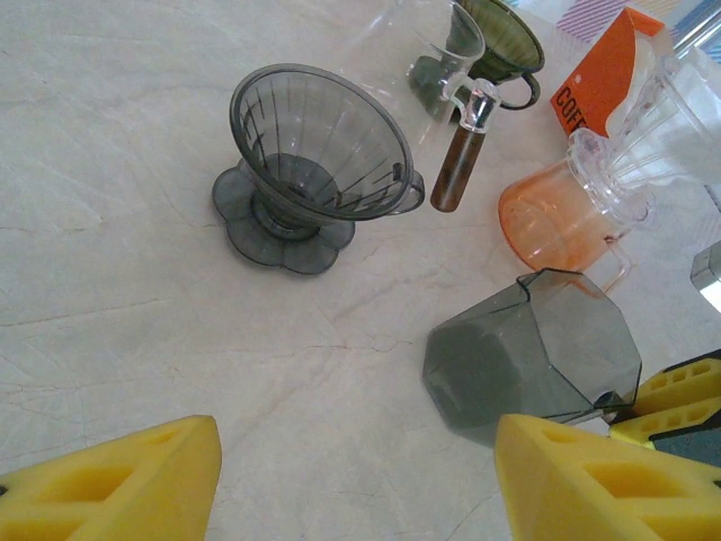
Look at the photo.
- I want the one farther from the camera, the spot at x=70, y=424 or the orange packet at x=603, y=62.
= orange packet at x=603, y=62
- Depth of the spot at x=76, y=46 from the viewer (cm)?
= 29.1
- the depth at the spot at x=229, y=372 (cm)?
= 24.0
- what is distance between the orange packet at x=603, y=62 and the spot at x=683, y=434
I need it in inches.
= 17.9
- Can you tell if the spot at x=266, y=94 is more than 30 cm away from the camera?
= No.
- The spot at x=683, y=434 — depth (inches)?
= 8.1
